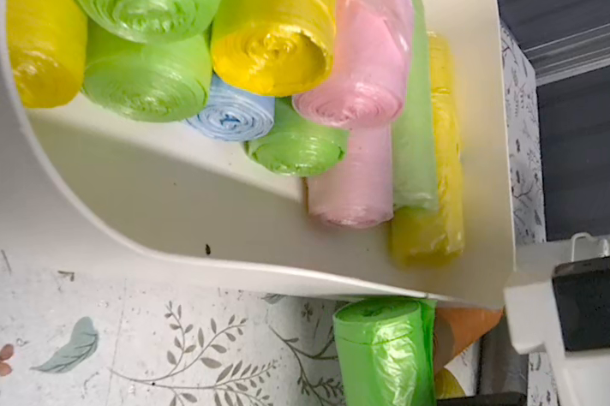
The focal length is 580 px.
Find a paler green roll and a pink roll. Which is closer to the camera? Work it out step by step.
Paler green roll: pixel (383, 327), depth: about 26.1 cm
Pink roll: pixel (349, 195), depth: about 31.9 cm
Compare the depths: 26.1 < 31.9
Closer to the camera: paler green roll
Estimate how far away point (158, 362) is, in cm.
24.8
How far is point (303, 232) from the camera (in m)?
0.333
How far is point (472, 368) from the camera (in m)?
0.524
